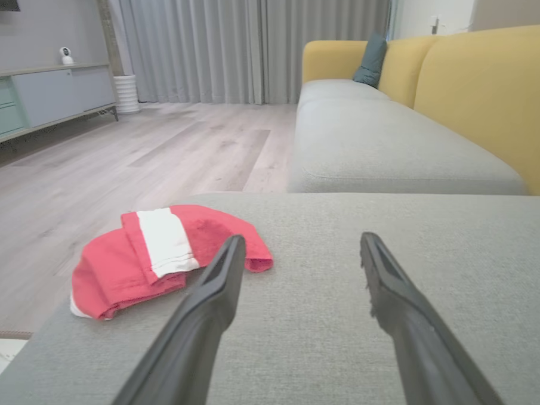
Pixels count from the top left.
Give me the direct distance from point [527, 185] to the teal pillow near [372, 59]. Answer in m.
Approximately 1.92 m

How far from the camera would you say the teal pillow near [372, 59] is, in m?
Approximately 2.24 m

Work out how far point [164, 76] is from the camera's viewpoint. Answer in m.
Approximately 3.80 m

